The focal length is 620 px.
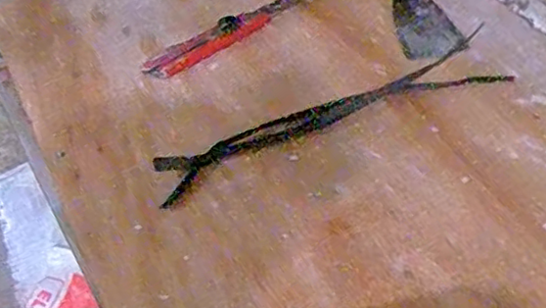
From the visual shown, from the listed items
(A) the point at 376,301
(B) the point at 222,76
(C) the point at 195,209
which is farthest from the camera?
(B) the point at 222,76

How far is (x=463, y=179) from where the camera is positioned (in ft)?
1.627

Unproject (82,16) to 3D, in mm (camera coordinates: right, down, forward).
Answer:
(-202, -146, 645)

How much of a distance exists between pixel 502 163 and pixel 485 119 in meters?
0.046

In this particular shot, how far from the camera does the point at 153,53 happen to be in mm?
585

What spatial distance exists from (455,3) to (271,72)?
221mm

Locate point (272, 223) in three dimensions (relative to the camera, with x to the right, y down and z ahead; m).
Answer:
(-0.001, 0.052, 0.470)

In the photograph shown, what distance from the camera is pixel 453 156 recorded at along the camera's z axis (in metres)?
0.510

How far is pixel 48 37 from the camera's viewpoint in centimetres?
66.0

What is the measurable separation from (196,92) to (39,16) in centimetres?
23.6

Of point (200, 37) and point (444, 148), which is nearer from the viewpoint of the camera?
point (444, 148)

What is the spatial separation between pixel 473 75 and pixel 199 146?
24.9cm

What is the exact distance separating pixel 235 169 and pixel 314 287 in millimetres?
119

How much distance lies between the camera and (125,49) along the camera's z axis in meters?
0.588

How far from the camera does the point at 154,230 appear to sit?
0.468 meters

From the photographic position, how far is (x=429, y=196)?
0.487 m

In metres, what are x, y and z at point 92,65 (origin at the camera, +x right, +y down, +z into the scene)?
(-0.173, -0.085, 0.583)

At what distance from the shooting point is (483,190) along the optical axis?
1.613ft

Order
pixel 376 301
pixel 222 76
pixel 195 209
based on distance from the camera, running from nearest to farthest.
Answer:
pixel 376 301
pixel 195 209
pixel 222 76

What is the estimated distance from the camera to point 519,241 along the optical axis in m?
0.464

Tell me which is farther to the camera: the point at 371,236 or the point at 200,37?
the point at 200,37

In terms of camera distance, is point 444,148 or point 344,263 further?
point 444,148

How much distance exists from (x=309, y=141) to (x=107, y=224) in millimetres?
179
